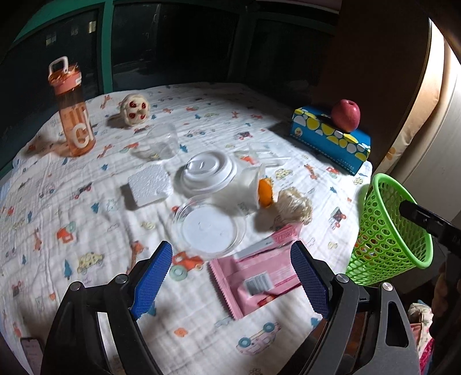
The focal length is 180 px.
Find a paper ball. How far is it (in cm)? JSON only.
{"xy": [135, 107], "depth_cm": 35.3}
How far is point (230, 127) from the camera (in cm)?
44.2
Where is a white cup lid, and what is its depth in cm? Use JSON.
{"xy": [210, 171], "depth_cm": 27.0}
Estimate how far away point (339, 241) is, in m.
0.247
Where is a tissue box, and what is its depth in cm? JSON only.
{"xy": [313, 128], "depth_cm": 39.4}
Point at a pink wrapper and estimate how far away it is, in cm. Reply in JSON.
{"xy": [248, 283], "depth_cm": 18.2}
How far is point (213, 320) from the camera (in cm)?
16.2
